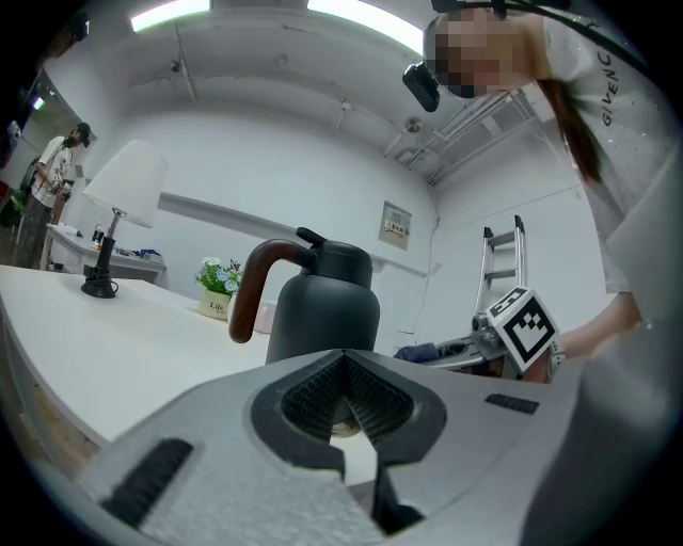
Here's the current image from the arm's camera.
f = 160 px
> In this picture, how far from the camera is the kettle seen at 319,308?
Roughly 0.5 ft from the viewpoint.
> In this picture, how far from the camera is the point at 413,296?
Roughly 6.9 ft from the viewpoint.
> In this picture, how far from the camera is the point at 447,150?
Roughly 5.9 ft from the viewpoint.
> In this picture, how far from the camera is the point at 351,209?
Roughly 6.0 ft from the viewpoint.
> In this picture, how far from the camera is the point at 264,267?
Roughly 0.5 ft from the viewpoint.
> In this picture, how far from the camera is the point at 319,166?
Roughly 5.6 ft from the viewpoint.
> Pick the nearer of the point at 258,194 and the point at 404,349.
The point at 404,349, by the look of it.
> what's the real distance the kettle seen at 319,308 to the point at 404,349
Around 0.5 ft, point to point.
